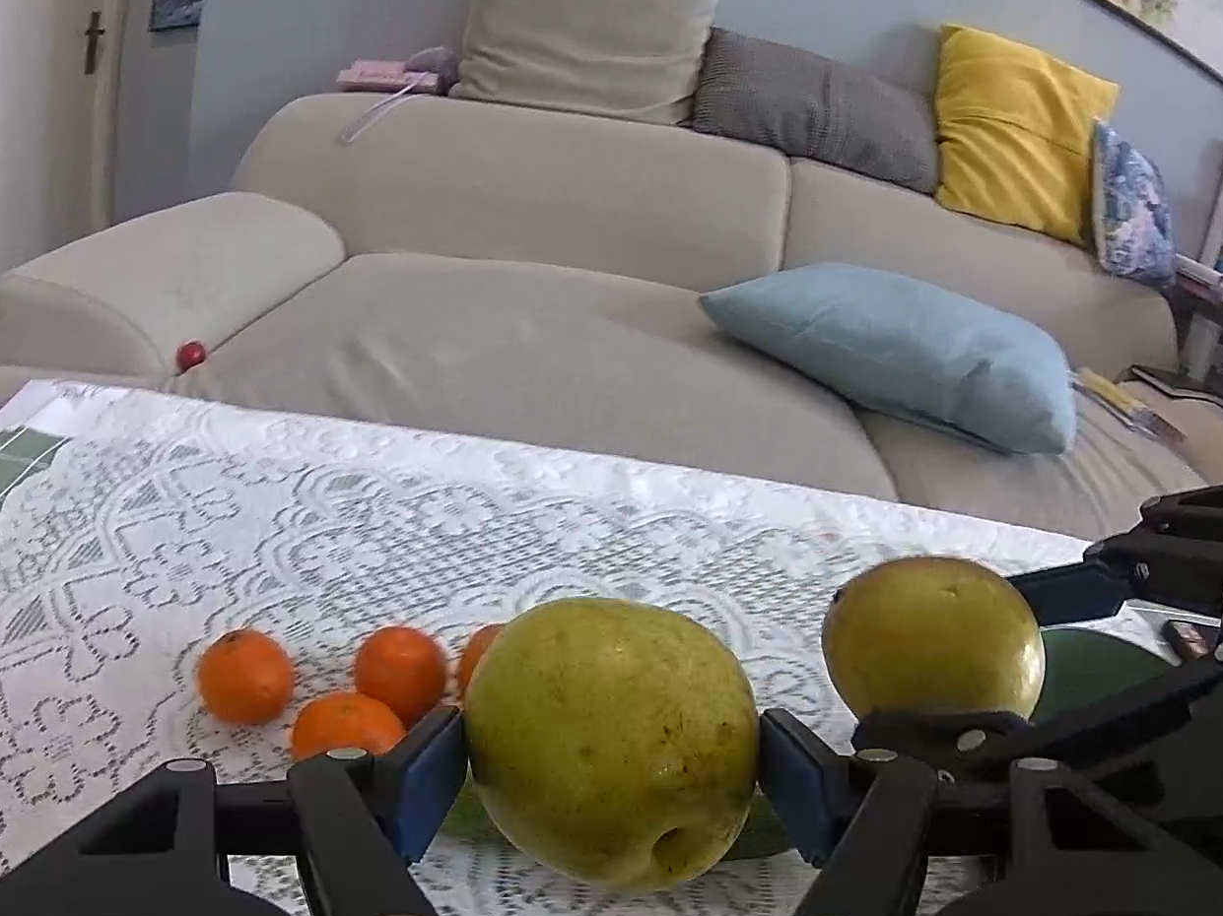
Compare the depth of the blue cushion near column 922, row 353 and the large yellow-green apple near column 611, row 717. Which is farther?
A) the blue cushion
B) the large yellow-green apple
A
I need the width of the large yellow-green apple near column 611, row 717.
A) 3.0 centimetres
B) 10.1 centimetres
C) 5.5 centimetres
C
